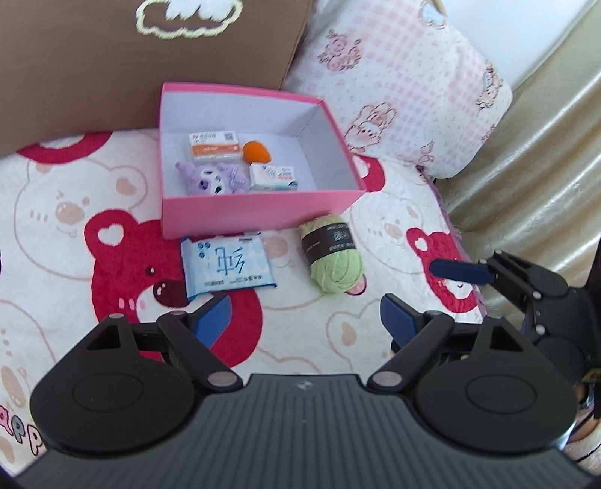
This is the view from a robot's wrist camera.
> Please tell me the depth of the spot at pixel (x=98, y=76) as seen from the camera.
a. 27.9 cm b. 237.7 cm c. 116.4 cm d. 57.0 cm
a
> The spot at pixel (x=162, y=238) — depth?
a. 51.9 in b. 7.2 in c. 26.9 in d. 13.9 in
d
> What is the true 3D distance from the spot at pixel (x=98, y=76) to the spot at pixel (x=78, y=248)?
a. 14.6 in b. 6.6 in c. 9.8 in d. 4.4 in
c
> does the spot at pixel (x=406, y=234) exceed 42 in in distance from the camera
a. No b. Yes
a
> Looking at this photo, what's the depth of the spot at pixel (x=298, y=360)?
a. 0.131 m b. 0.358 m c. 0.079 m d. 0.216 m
b
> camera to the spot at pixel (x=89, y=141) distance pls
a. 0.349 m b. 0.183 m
a
